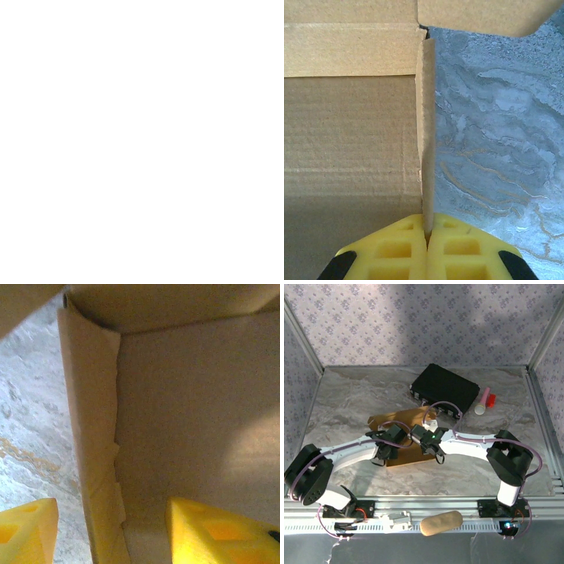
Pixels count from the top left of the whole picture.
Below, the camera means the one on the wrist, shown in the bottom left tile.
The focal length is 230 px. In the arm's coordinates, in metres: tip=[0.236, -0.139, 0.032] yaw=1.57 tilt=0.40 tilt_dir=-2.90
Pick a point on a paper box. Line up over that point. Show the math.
Paper box: at (197, 413)
Where the gripper would land: (112, 498)
Error right in the image ~ 0.038 m
Error up in the image ~ 0.039 m
Image right, in the arm's axes = (cos(yaw), sin(yaw)) = (cos(1.57), sin(1.57)) = (0.001, 1.000)
Image up, in the arm's axes = (-sin(yaw), cos(yaw)) = (-1.000, 0.001)
Move = error right * image right + error up * image up = 0.038 * (0.001, 1.000) + 0.039 * (-1.000, 0.001) = (-0.039, 0.038) m
Goal = tip + move = (0.236, -0.139) + (-0.039, 0.038) = (0.197, -0.101) m
Length of the move = sqrt((-0.039)**2 + 0.038**2) = 0.054 m
Lined up before moving (within 0.02 m)? 0.054 >= 0.02, so no
